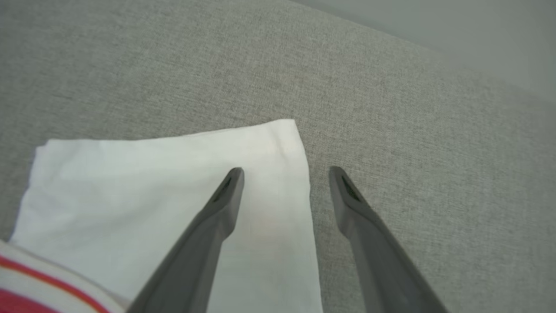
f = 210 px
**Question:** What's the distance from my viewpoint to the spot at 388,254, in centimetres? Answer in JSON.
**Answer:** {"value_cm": 6.2}

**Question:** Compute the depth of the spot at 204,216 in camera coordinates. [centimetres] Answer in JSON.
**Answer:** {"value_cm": 7.6}

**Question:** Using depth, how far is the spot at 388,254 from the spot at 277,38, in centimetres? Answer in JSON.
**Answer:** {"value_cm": 13.1}

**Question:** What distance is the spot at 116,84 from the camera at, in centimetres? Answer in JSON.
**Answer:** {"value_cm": 11.0}

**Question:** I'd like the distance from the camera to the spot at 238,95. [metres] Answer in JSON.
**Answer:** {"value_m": 0.120}

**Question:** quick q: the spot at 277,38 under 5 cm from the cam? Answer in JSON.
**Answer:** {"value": false}

